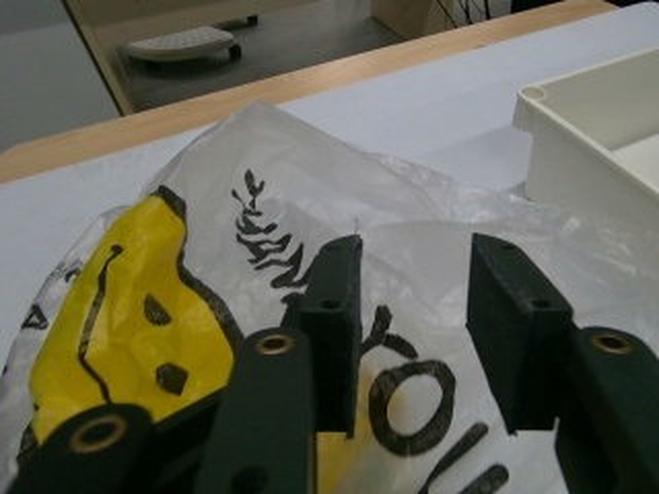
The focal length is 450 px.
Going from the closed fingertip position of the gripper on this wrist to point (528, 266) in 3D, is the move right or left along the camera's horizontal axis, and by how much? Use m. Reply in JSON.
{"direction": "right", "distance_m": 0.019}

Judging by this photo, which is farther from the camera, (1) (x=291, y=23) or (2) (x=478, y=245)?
(1) (x=291, y=23)

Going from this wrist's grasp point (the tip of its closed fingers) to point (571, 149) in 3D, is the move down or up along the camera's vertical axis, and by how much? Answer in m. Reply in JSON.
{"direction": "up", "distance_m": 0.067}

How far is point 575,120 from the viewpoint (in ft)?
1.045

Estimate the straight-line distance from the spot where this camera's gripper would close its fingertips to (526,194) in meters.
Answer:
0.256

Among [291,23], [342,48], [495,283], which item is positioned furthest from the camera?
[291,23]

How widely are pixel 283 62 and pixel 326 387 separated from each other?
187.1cm

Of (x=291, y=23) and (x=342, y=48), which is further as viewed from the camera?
(x=291, y=23)

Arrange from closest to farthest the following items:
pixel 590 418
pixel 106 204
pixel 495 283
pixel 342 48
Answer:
pixel 590 418, pixel 495 283, pixel 106 204, pixel 342 48

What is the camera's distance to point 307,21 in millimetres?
2036

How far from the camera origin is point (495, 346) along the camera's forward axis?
0.277 ft

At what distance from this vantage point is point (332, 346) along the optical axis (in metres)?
0.077

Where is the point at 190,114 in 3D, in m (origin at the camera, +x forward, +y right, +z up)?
(0.479, -0.143, 0.138)

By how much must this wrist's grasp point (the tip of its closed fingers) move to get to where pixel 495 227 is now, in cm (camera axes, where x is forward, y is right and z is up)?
(18.1, 9.2, 2.1)

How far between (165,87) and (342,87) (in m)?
1.464

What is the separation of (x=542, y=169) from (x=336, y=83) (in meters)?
0.273

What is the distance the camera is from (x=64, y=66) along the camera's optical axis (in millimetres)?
1243

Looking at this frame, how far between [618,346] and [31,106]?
1527 millimetres

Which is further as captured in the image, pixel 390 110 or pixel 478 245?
pixel 390 110

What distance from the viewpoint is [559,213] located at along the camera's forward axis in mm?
290

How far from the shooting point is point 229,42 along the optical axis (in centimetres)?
177.2

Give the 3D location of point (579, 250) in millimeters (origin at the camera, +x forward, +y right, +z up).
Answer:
(263, 155, -2)

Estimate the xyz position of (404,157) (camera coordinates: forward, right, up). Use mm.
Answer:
(376, 64, 76)

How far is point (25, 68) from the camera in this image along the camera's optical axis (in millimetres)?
1216

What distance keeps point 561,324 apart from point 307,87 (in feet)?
1.541

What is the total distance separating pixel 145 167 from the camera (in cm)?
40.3

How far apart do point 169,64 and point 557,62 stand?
1.719 m
